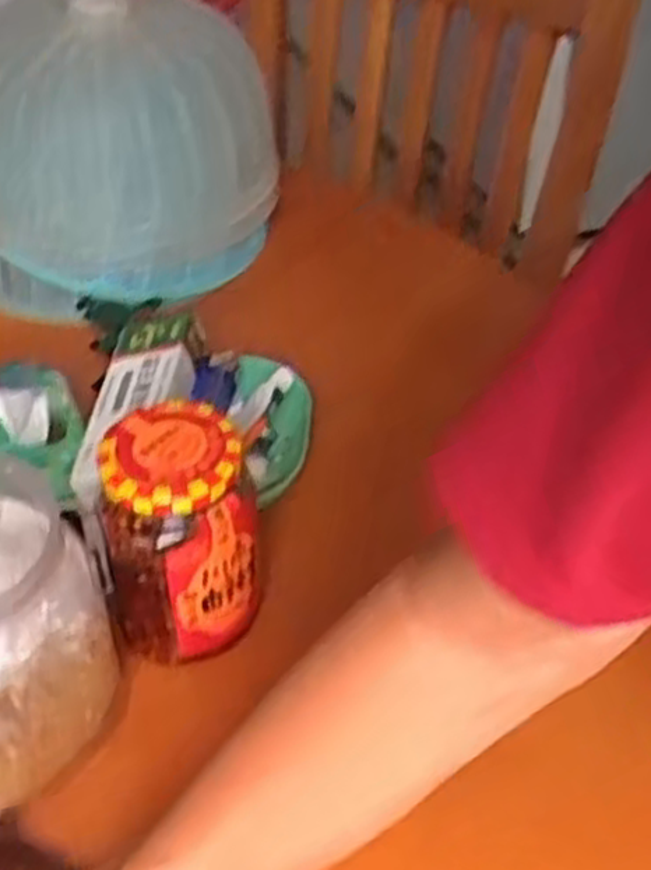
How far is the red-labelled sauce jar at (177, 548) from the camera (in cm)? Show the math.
Edge pixels: (162, 404), (199, 659)
Real size ≈ 12.3 cm
Size in pixels = √((199 − 162)² + (659 − 404)²) = 258 px
Focal length ≈ 1090 px
Distance from the camera = focal length × real size ÷ size in pixels = 1090 × 12.3 ÷ 258 = 52.0 cm
